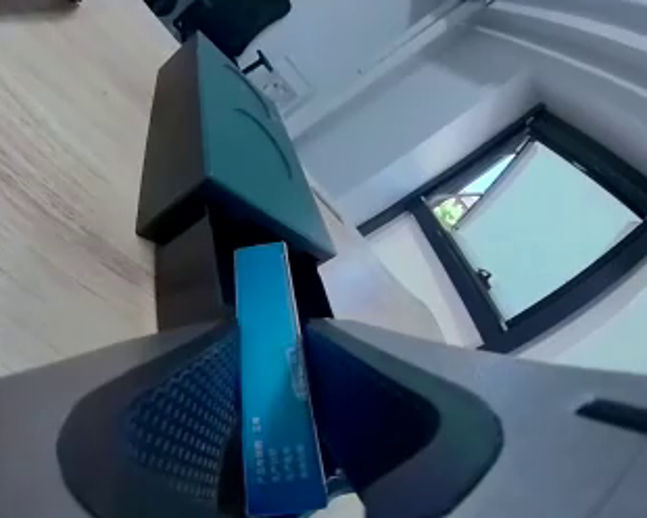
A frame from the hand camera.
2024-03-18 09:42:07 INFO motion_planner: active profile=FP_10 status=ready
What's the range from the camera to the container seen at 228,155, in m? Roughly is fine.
0.2 m
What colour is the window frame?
The window frame is black or very dark grey.
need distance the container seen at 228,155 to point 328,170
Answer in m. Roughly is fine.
1.8 m
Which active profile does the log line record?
The active profile is FP_10.
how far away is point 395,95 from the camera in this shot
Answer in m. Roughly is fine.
1.9 m
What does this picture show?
It shows a gripper holding a narrow printed box beside a larger box on a wood-grain surface, in a room with a window.
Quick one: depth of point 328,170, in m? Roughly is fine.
1.9 m
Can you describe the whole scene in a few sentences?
A gripper holds a slim blue box with small pale print on it, close to a larger dark box with a green top. The larger box rests on a light wood-grain surface. Behind them are pale walls and a dark-framed window, with the view tilted at an angle.
